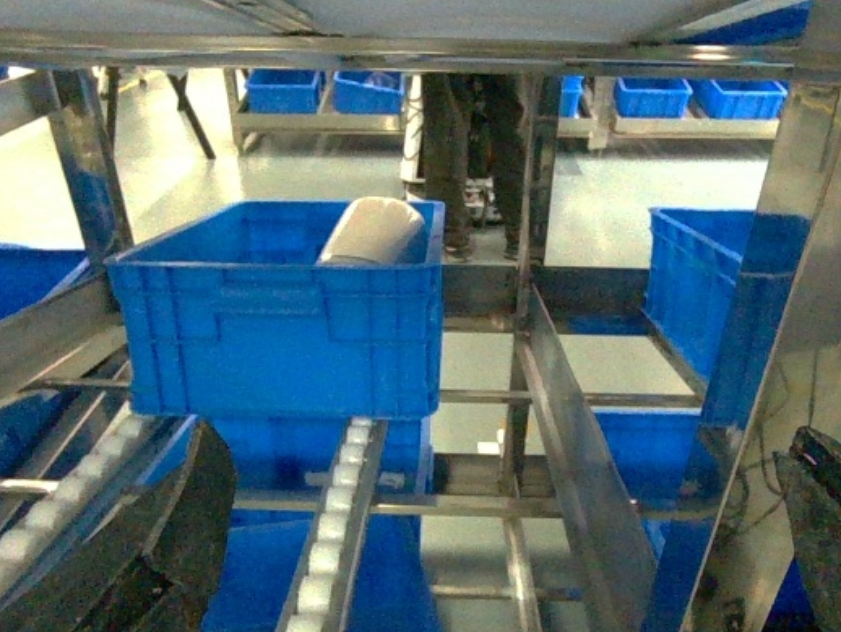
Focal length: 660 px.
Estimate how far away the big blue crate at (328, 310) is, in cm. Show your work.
Real size ≈ 30.8 cm
Endpoints: (122, 310), (442, 310)
Size in the image = 442 - 122 = 320 px
Distance = focal length * real size / size in the image = 660 * 30.8 / 320 = 63.5 cm
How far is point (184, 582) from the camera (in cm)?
8.1
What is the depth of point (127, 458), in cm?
61.8
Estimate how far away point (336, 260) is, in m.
0.888
